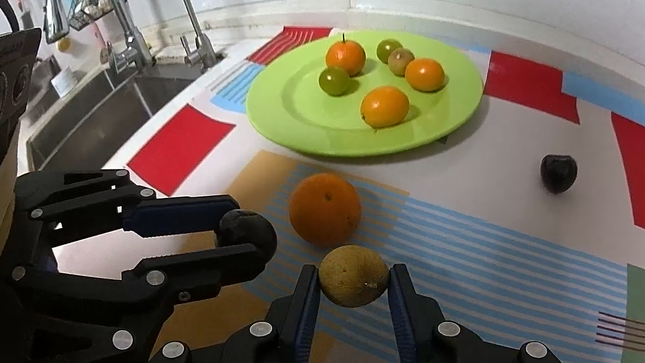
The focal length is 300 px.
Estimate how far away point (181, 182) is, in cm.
22.8
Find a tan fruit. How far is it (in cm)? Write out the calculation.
Location: (353, 273)
Edges: (319, 276), (388, 276)
Size in pixels = 388 - 319 = 69 px
Real size ≈ 2.6 cm
Distance from the camera = focal length * real size / size in pixels = 300 * 2.6 / 69 = 11.3 cm
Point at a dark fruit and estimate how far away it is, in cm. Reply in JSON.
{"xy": [556, 169], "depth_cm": 16.9}
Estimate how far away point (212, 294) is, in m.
0.098
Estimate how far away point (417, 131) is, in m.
0.209
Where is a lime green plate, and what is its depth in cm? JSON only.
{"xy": [289, 108], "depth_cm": 25.9}
